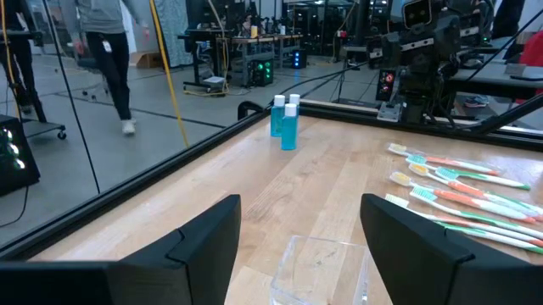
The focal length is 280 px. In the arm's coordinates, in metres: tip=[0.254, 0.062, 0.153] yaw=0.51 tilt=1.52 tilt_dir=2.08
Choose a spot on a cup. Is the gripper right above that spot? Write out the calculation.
Cup: pixel (318, 271)
Going straight down, the gripper lands: below the picture
Gap right in the picture ~ 0.040 m
Gap up in the picture ~ 0.120 m
Picture right, in the arm's axes = (cos(yaw), sin(yaw)) = (cos(0.51), sin(0.51)) = (0.873, 0.488)
Picture up, in the arm's axes = (-sin(yaw), cos(yaw)) = (-0.488, 0.873)
Move = gap right * picture right + gap up * picture up = 0.040 * (0.873, 0.488) + 0.120 * (-0.488, 0.873) = (-0.024, 0.124) m
Goal = tip + move = (0.254, 0.062) + (-0.024, 0.124) = (0.230, 0.186) m
Distance to move = sqrt((-0.024)**2 + 0.124**2) = 0.126 m
Lined up (within 0.02 m)? 0.126 >= 0.02, so no
